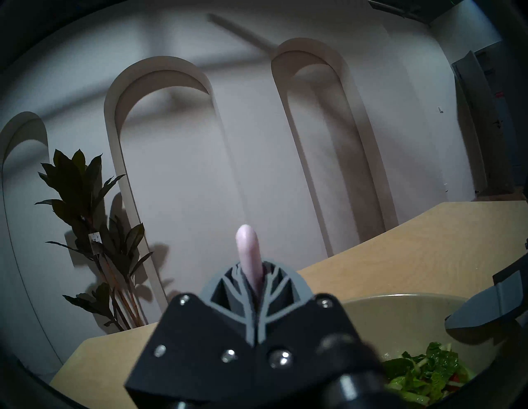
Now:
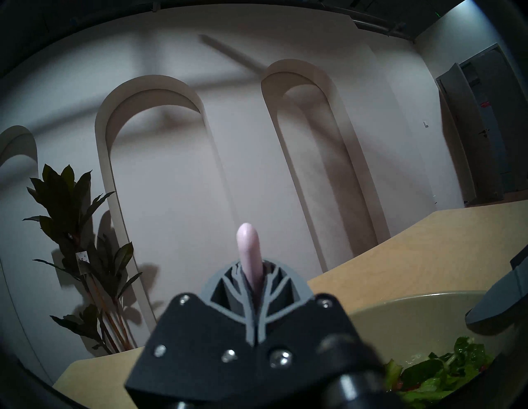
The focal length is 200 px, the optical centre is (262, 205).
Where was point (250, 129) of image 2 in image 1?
[259, 111]
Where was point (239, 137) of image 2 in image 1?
[247, 119]
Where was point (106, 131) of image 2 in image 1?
[115, 114]
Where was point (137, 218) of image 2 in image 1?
[147, 200]
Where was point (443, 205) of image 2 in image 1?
[453, 193]
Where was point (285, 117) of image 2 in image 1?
[296, 99]
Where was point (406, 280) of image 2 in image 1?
[402, 272]
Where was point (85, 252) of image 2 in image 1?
[98, 233]
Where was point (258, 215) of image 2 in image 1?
[266, 200]
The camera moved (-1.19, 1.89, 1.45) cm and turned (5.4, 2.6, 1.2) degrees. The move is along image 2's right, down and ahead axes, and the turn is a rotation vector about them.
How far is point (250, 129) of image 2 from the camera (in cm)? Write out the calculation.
Match in image 1: (259, 111)
Lens distortion: small
With the camera's turn undone = (259, 111) rotated by (-5.4, -2.6, -1.2) degrees = (248, 133)
Shift in y = 133 - 129 = 4 px, too small to triangulate
Depth ≈ 168.7 cm
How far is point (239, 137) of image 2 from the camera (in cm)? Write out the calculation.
Match in image 1: (247, 119)
Lens distortion: small
With the camera's turn undone = (247, 119) rotated by (-5.4, -2.6, -1.2) degrees = (237, 141)
Shift in y = 141 - 137 = 4 px, too small to triangulate
Depth ≈ 165.4 cm
